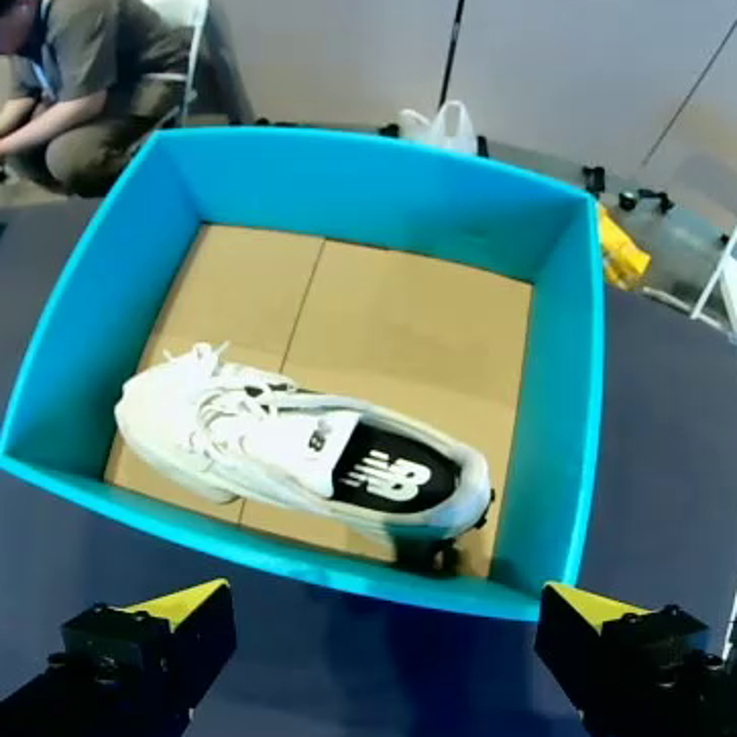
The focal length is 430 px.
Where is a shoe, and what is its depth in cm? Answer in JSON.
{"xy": [229, 430], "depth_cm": 25.9}
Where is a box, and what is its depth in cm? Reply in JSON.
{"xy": [379, 192], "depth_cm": 31.9}
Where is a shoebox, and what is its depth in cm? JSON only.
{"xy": [420, 222], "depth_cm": 34.7}
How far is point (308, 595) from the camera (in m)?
0.328
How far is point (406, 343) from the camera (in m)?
0.376
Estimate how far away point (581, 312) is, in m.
0.261
